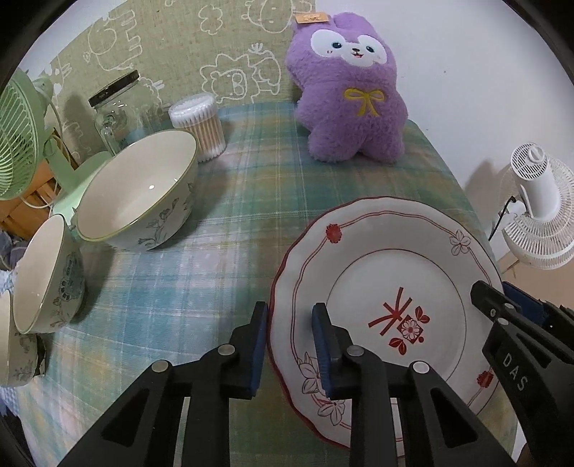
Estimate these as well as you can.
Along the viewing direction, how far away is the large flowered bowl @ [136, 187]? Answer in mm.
Roughly 173 millimetres

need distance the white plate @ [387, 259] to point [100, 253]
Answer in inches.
Roughly 11.3 inches

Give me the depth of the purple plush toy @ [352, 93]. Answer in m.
Roughly 0.174 metres

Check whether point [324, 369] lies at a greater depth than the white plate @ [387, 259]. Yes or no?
No

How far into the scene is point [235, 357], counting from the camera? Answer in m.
Roughly 0.073 metres

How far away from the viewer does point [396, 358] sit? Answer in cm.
Roughly 12.0 centimetres

